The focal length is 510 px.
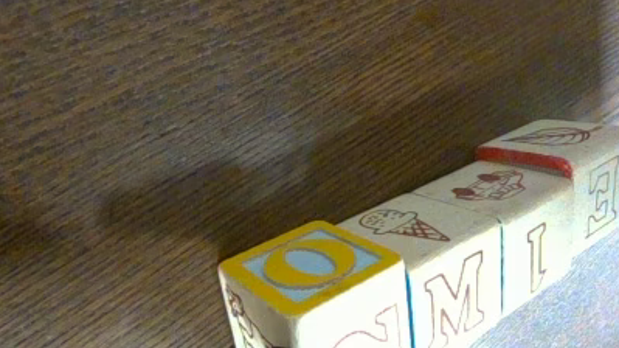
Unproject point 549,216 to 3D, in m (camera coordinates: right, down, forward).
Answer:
(0.061, 0.011, 0.133)

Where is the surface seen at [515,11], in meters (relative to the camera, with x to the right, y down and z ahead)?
(0.062, -0.049, 0.159)

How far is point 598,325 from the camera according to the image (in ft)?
0.783

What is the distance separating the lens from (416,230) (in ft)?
0.402

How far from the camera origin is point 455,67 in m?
0.148

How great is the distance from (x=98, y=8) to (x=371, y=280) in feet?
0.238

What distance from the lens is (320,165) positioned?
126 millimetres

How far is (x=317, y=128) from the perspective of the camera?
0.123 meters

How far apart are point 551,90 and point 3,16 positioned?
165mm

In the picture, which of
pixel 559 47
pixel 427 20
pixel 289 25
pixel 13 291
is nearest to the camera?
pixel 13 291

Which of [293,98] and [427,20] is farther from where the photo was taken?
[427,20]

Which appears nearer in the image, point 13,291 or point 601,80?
point 13,291

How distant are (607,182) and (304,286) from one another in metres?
0.100

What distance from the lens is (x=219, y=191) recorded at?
0.111 metres

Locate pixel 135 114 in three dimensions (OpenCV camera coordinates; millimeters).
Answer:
(-34, -12, 97)

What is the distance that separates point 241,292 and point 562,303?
16.3 cm

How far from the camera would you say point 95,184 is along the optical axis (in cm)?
9.4

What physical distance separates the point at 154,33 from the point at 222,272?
5.2 cm

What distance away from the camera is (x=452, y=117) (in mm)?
151

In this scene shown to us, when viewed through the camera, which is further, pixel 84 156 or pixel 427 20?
pixel 427 20

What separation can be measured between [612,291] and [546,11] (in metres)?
0.142

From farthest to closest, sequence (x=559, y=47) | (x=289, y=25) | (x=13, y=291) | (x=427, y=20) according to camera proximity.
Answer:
(x=559, y=47) > (x=427, y=20) > (x=289, y=25) > (x=13, y=291)

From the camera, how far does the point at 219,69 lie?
0.106m
